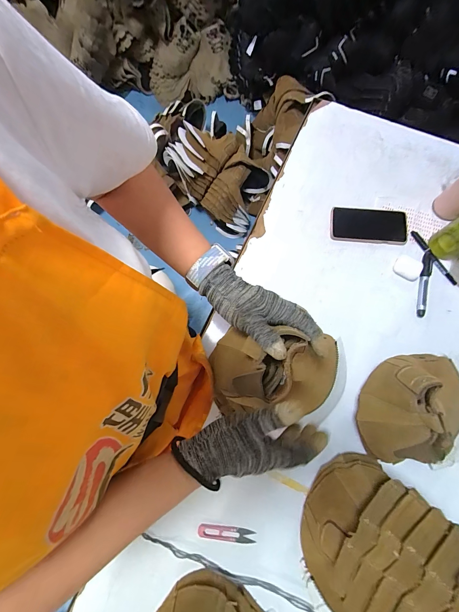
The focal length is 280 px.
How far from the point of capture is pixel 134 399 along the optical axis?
243 millimetres

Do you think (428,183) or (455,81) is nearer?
(428,183)

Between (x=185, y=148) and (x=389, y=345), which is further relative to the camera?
(x=185, y=148)

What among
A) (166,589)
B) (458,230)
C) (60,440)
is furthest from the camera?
(458,230)

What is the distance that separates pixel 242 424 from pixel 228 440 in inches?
0.84

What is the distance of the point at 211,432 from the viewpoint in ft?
0.966

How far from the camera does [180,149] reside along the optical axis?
4.205 ft

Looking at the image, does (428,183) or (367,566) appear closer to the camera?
(367,566)

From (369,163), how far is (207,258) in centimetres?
56.3

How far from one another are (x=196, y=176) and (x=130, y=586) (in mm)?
1386

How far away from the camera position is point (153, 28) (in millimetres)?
1607

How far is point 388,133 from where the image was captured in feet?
2.269

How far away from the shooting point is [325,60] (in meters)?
1.283

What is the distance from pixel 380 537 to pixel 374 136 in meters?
0.810

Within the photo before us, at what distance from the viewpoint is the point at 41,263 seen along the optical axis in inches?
6.46

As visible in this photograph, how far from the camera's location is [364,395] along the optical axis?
0.473 m

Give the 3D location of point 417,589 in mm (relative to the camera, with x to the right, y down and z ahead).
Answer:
(197, 296, 290)

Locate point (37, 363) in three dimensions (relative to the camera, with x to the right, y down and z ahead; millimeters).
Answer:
(-117, 35, 168)

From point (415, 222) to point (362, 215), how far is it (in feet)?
0.396

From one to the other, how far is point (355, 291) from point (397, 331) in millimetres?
117

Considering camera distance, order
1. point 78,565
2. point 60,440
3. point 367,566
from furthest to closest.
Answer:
point 367,566 > point 78,565 > point 60,440

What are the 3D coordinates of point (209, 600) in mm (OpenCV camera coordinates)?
(-30, 455, 428)

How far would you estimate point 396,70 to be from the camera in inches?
42.40
